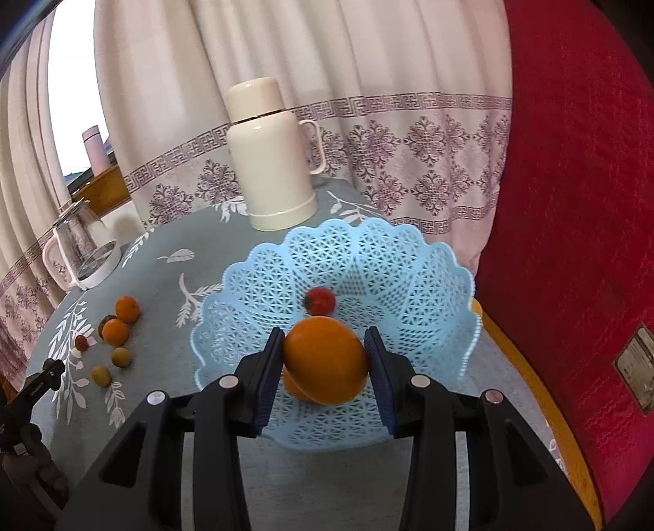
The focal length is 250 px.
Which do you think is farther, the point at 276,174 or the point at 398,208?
the point at 398,208

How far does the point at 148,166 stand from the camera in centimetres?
48.8

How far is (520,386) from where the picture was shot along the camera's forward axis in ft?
0.437

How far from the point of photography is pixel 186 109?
44.7 centimetres

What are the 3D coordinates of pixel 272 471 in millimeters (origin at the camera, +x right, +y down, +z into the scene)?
(-35, 136, 126)

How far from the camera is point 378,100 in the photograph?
0.563 m

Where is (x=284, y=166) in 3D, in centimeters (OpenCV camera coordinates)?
(-6.1, -15.4, 35.4)

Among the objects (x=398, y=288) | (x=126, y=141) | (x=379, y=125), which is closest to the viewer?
(x=398, y=288)

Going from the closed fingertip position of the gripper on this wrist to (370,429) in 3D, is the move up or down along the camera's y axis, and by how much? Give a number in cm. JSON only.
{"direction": "down", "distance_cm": 5.1}

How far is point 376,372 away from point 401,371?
0.48 inches

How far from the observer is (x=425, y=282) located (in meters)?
0.207

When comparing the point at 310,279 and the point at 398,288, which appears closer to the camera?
the point at 398,288

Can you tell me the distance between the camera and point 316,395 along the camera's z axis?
10.6cm

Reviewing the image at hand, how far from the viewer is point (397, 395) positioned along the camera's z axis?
0.236 feet

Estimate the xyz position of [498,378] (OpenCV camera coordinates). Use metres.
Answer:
(0.131, 0.083, 0.144)

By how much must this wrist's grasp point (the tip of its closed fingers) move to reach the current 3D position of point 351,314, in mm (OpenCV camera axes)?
(24, 5, 100)

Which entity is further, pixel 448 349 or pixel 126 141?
pixel 126 141

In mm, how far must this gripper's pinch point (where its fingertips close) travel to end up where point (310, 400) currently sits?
66

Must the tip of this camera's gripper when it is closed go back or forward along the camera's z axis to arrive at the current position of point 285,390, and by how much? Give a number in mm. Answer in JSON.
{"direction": "forward", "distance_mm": 44}

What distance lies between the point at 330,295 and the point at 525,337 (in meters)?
0.990

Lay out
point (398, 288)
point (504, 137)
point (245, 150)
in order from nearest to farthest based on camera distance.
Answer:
point (398, 288) → point (245, 150) → point (504, 137)

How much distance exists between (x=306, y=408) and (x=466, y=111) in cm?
85.2

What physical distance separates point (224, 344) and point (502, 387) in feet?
0.727

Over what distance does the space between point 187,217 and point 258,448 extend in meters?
0.544

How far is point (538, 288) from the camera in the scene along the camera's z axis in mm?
670

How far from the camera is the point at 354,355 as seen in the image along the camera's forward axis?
0.104 m

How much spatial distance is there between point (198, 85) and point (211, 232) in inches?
14.50
